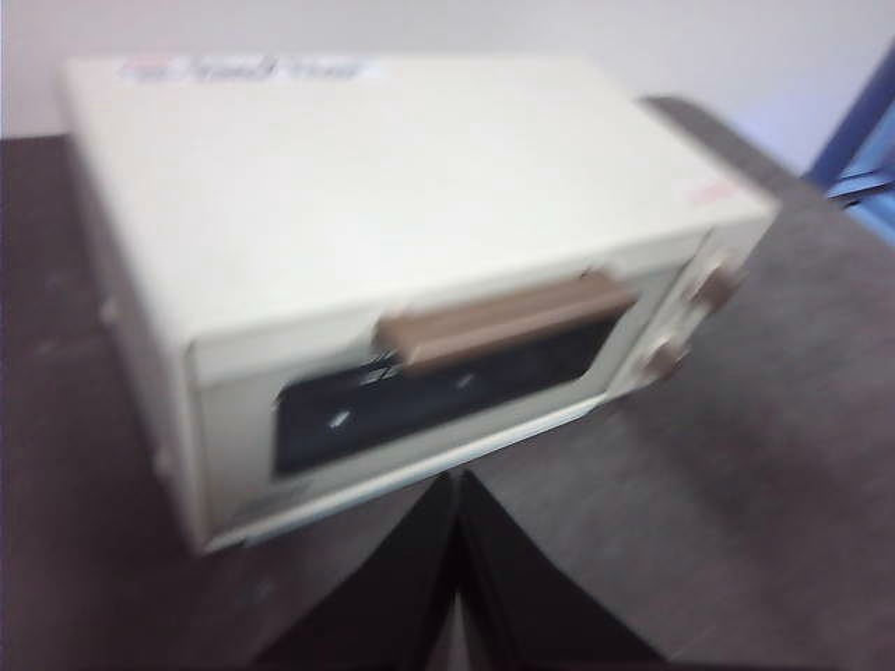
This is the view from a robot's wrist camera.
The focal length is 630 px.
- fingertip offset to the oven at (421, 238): Left 2 cm, up 1 cm, forward 18 cm
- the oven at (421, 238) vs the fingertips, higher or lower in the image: Higher
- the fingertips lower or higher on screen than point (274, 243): Lower
